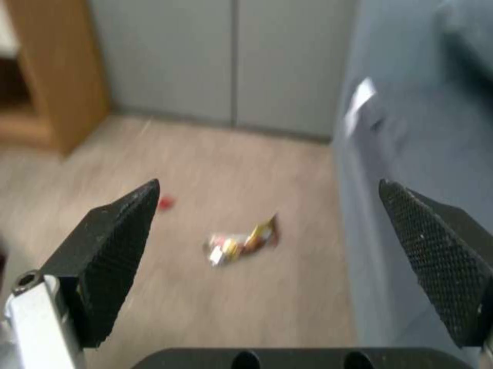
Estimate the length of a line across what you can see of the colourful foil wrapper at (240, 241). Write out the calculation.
Physical size ≈ 21.6 cm
Edges: (206, 252), (278, 230)
Apparent size = √((278 − 206)² + (252 − 230)²) = 75 px
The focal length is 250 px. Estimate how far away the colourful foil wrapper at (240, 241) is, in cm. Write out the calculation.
Depth = focal length × physical size ÷ apparent size = 250 × 21.6 ÷ 75 = 72.0 cm
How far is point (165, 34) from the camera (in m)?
0.995
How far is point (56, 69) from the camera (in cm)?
85.5
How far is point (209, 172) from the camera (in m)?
0.933
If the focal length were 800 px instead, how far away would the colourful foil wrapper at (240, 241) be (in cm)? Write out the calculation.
Depth = focal length × physical size ÷ apparent size = 800 × 21.6 ÷ 75 = 230.4 cm
